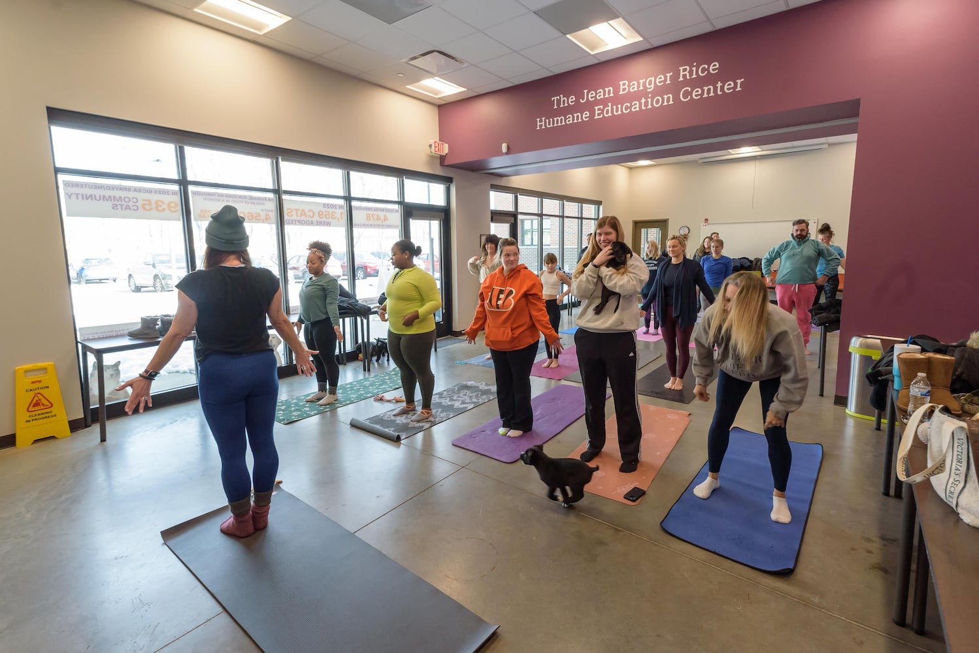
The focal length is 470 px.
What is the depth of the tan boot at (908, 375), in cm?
196.1
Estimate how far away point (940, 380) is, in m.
1.898
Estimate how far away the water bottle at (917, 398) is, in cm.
194.3
